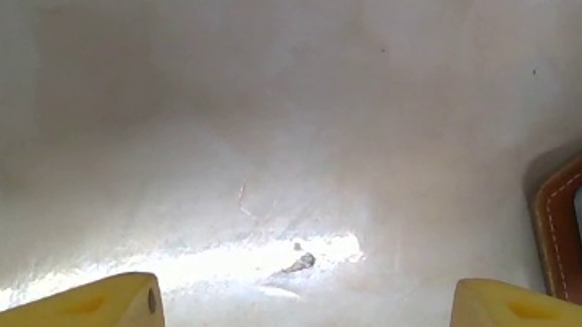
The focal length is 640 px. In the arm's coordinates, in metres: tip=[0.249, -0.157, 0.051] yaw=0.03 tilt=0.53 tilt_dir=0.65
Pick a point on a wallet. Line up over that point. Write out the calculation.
Wallet: at (556, 208)
Where the gripper would land: (223, 216)
Error right in the image ≈ 0.086 m
Error up in the image ≈ -0.010 m
Image right, in the arm's axes = (cos(yaw), sin(yaw)) = (cos(0.03), sin(0.03)) = (1.000, 0.030)
Image up, in the arm's axes = (-sin(yaw), cos(yaw)) = (-0.030, 1.000)
Move = error right × image right + error up × image up = 0.086 × (1.000, 0.030) + (-0.010) × (-0.030, 1.000) = (0.086, -0.007) m
New position = tip + move = (0.249, -0.157) + (0.086, -0.007) = (0.335, -0.164) m
Length of the move = √(0.086² + (-0.007)²) = 0.086 m
Lined up to begin with (within 0.02 m)? 0.086 ≥ 0.02, so no
